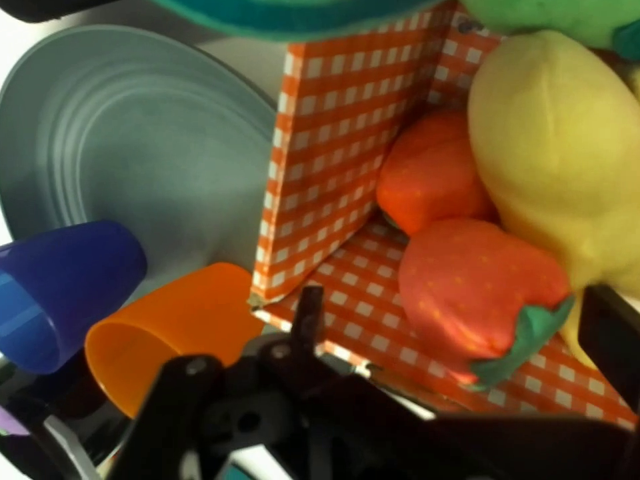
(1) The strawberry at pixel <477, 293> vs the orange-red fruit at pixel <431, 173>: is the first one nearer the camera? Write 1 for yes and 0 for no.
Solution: 1
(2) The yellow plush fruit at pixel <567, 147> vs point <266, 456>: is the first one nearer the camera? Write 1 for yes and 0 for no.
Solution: 1
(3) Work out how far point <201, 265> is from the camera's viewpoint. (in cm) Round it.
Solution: 32 cm.
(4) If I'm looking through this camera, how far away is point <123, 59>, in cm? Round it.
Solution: 25 cm.
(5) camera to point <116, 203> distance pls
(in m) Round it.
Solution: 0.33 m.
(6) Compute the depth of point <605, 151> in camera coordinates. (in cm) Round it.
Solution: 12 cm.
